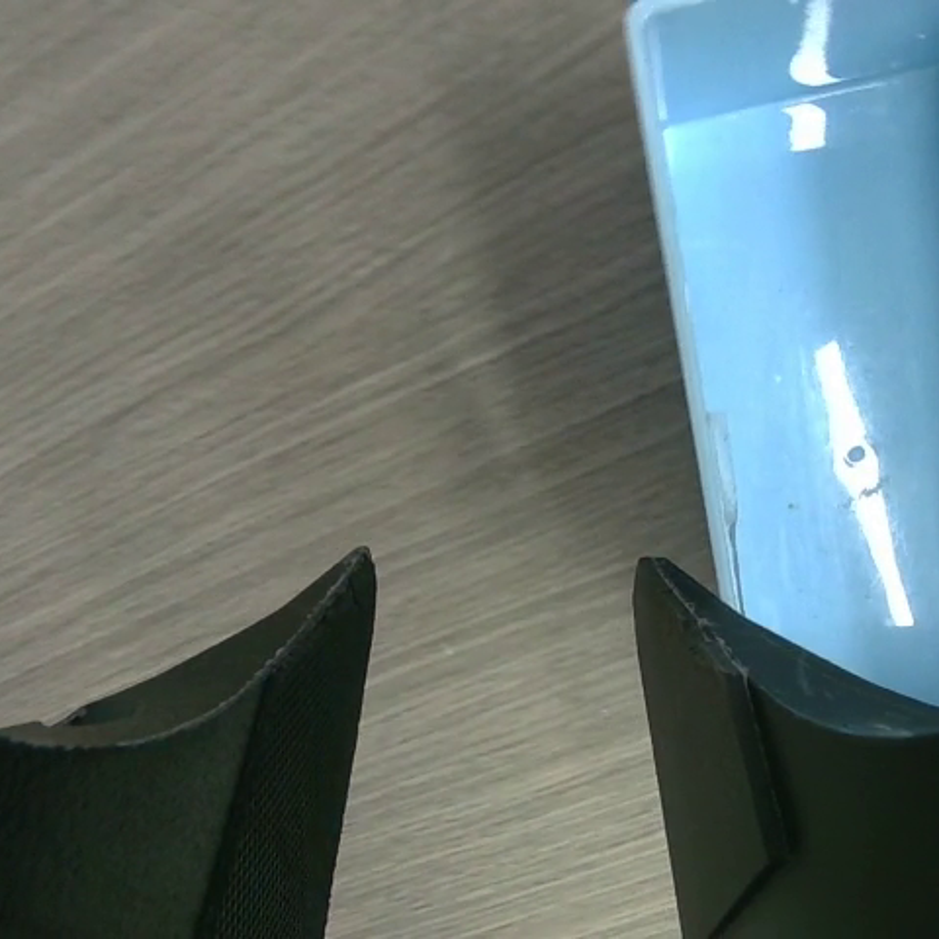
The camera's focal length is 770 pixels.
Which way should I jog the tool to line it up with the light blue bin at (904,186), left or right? Right.
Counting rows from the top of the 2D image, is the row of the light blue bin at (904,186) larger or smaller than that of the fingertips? Smaller.
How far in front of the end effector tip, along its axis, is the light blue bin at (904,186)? ~7.2 centimeters.
